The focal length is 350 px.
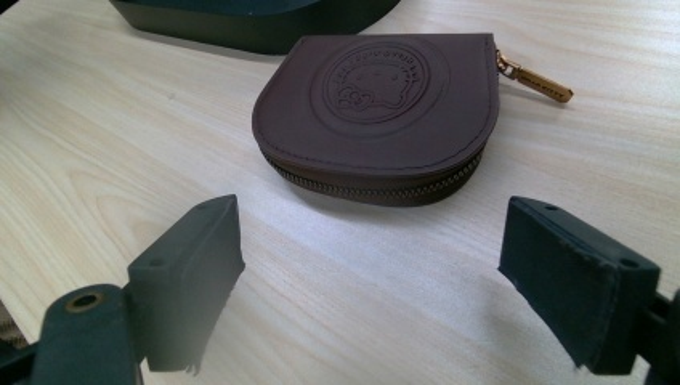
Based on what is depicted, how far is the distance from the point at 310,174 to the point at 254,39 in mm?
128

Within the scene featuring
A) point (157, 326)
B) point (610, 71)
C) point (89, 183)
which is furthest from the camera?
point (89, 183)

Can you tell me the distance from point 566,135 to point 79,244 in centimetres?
25.1

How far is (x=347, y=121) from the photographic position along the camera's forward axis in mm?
149

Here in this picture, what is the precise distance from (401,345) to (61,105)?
0.315 meters

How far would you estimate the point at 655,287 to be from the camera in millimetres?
63

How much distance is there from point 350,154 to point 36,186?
0.227m

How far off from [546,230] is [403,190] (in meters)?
0.062

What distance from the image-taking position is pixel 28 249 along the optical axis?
0.203 m

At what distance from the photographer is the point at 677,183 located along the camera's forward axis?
0.413 ft

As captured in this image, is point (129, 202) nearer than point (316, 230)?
No

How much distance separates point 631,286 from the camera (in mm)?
63

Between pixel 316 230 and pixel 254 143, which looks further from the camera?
pixel 254 143

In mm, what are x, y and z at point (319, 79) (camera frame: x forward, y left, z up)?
(164, 9, 53)

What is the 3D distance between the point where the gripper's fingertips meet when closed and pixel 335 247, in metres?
0.043

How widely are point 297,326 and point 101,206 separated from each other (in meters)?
0.147

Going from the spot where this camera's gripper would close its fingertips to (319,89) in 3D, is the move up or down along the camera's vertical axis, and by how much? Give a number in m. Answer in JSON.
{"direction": "up", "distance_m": 0.054}

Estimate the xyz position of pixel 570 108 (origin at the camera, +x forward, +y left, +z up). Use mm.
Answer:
(153, -102, 37)

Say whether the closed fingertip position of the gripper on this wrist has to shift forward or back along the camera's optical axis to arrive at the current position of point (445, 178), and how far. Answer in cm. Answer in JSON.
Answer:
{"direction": "forward", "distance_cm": 2.2}

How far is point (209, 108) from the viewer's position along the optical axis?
221 millimetres

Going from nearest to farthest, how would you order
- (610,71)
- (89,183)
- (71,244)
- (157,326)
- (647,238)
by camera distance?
1. (157,326)
2. (647,238)
3. (610,71)
4. (71,244)
5. (89,183)

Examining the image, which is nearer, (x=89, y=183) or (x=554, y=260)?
(x=554, y=260)

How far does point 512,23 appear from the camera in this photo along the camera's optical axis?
0.614ft

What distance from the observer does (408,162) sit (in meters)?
0.131

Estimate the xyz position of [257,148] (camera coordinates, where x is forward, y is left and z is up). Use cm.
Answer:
(19.2, 4.5, 2.4)

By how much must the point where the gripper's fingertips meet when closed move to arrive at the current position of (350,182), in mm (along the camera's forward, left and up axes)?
(28, 4, 11)

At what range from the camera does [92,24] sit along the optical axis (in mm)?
341
